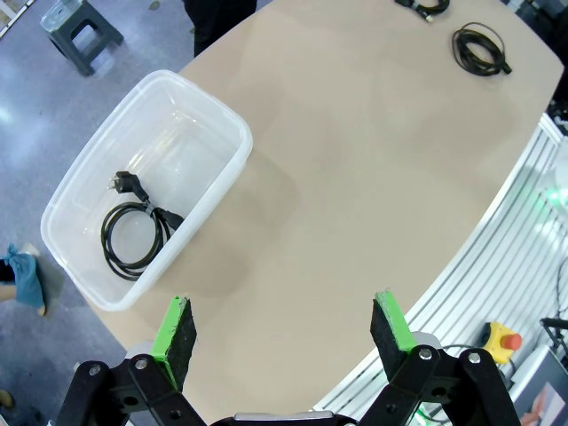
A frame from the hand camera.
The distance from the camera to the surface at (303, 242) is 20 inches.
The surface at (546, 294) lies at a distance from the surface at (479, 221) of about 16 inches.
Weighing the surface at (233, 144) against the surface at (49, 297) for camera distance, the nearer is the surface at (233, 144).
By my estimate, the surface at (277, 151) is 21 inches from the camera.
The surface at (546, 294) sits 25 inches from the camera.
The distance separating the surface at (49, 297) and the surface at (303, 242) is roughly 65 inches.
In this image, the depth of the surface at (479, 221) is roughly 20 inches.
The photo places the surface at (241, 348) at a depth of 19 inches.
